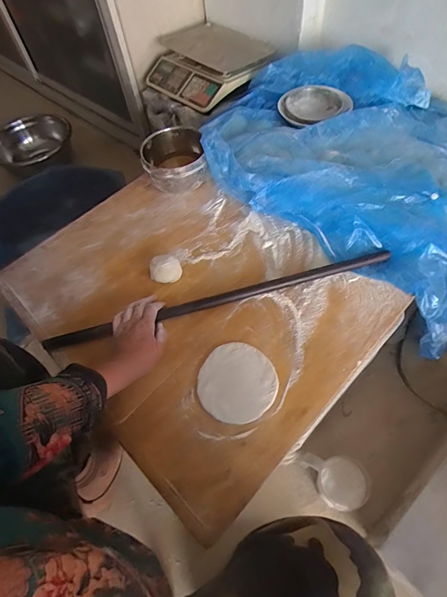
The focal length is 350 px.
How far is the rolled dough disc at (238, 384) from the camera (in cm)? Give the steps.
Edge pixels: (196, 384), (279, 384)
Real size ≈ 13.8 cm
Apparent size = 279 - 196 = 83 px
Distance from the camera = focal length · real size / apparent size = 350 · 13.8 / 83 = 58.2 cm
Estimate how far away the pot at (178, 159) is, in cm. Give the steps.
Edge pixels: (140, 159), (205, 159)
Real size ≈ 15.5 cm
Apparent size = 205 - 140 = 65 px
Distance from the camera = focal length · real size / apparent size = 350 · 15.5 / 65 = 83.5 cm
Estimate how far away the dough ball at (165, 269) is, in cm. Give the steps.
Edge pixels: (149, 269), (182, 269)
Real size ≈ 6.7 cm
Apparent size = 182 - 149 = 33 px
Distance from the camera = focal length · real size / apparent size = 350 · 6.7 / 33 = 71.1 cm
